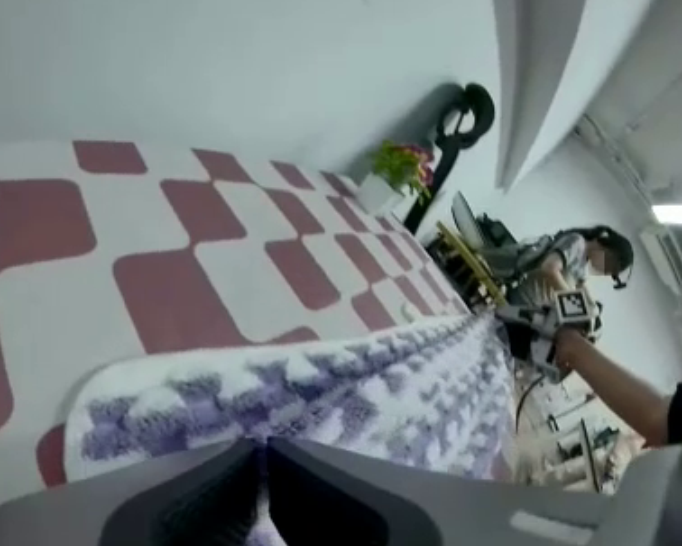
How far away does the surface at (408, 285) sit from the point where this was shot?
1: 23.7 centimeters
2: 87.4 centimeters
3: 45.5 centimeters

3: 45.5 centimeters

Looking at this photo, is the surface at (383, 155) or the surface at (195, 87) farther from where the picture was taken?
1: the surface at (383, 155)
2: the surface at (195, 87)

1: the surface at (383, 155)

From where this photo was taken, how far away is the surface at (455, 307)?
1: 58.7 centimeters
2: 27.1 centimeters
3: 127.1 centimeters

1: 58.7 centimeters

depth of the surface at (83, 458)
1: 10.5 centimeters
2: 4.8 centimeters
3: 15.6 centimeters
4: 7.1 centimeters

4: 7.1 centimeters

